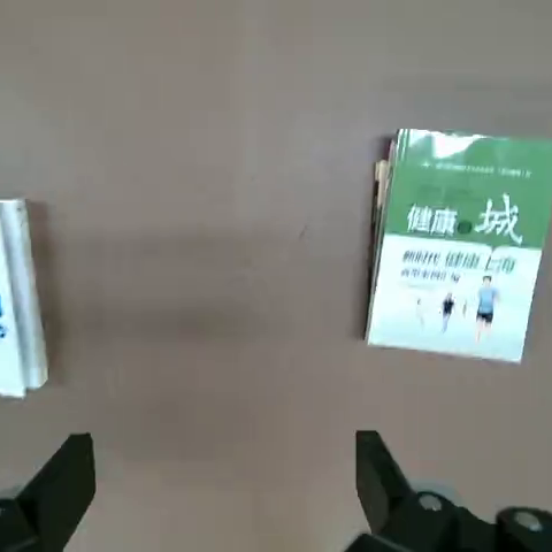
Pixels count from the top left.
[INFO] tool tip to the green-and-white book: 41.3 cm.
